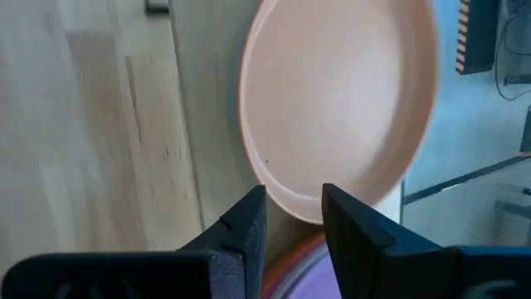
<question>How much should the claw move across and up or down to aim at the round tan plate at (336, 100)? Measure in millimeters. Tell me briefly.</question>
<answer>You'd go 41 millimetres to the right and 19 millimetres up.</answer>
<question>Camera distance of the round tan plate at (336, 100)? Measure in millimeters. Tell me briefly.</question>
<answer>210 millimetres, roughly.</answer>
